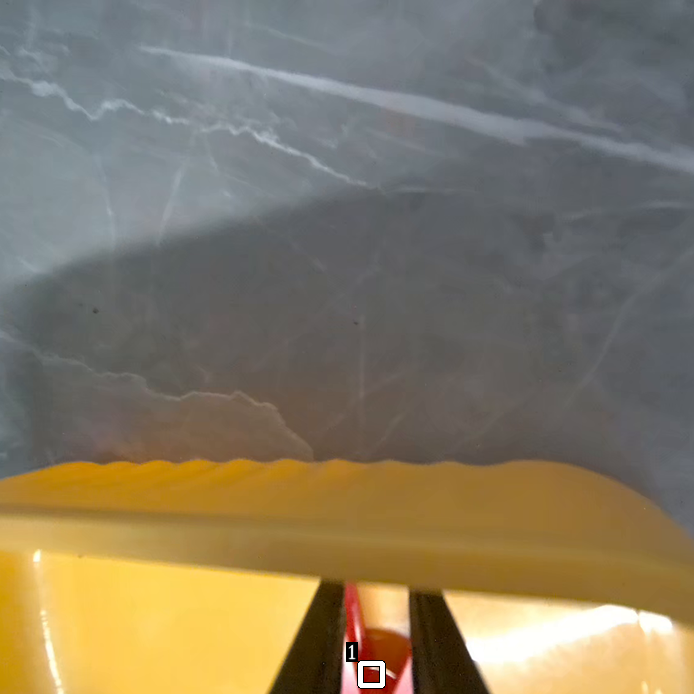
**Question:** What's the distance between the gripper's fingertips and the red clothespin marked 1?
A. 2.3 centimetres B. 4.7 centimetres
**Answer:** B

